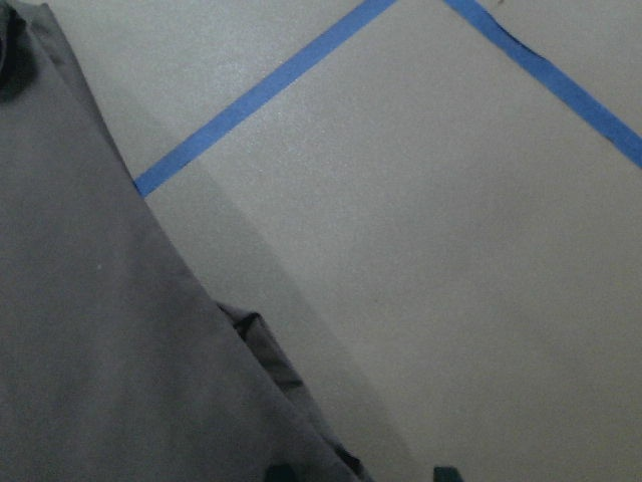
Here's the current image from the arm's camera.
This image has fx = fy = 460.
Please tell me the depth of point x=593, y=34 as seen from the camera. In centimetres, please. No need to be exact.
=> 20 cm
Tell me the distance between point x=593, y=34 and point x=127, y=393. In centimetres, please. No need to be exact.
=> 24 cm
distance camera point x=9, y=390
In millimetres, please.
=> 180 mm
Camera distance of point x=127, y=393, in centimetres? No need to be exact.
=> 17 cm
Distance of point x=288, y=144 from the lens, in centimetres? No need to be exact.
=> 20 cm
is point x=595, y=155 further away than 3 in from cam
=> yep
